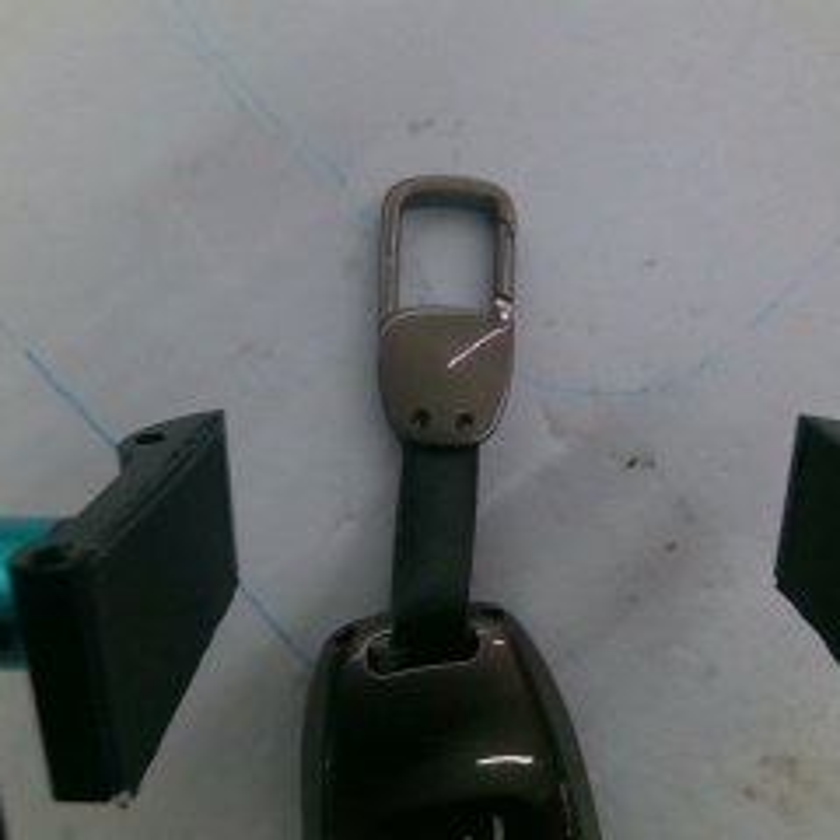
Edge to edge, the grey metal carabiner clip at (442, 344) spans 2.1 cm.
The maximum extent of the grey metal carabiner clip at (442, 344) is roughly 4.2 cm.
Relative to the camera, the grey metal carabiner clip at (442, 344) sits at a depth of 11.4 cm.
